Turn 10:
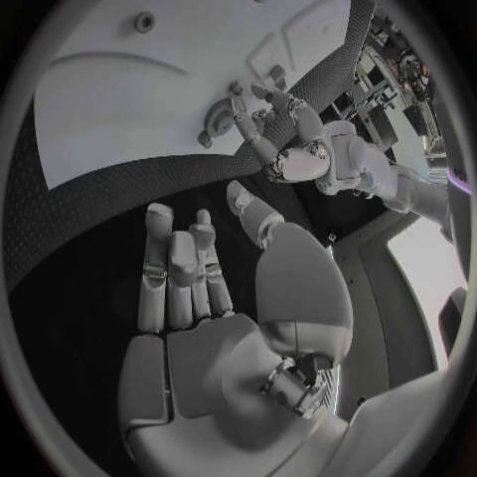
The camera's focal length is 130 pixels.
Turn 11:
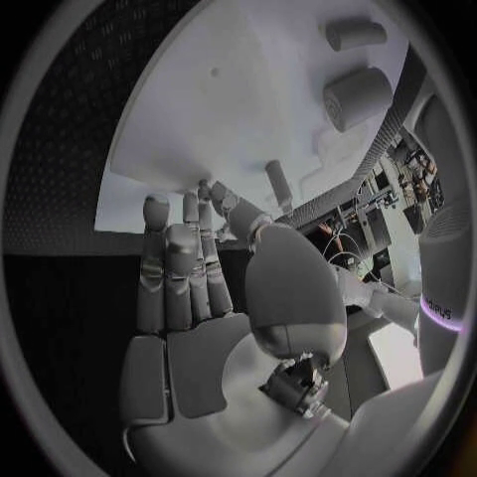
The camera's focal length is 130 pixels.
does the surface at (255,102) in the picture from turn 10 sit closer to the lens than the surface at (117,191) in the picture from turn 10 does No
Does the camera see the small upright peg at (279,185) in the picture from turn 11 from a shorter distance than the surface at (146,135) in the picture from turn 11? No
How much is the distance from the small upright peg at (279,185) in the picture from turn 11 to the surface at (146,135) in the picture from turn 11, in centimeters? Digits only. 11.6
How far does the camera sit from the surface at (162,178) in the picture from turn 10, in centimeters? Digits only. 22.9
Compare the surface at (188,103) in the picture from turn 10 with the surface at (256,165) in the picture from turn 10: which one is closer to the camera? surface at (188,103) in the picture from turn 10
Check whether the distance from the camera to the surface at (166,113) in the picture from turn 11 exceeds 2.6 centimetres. Yes
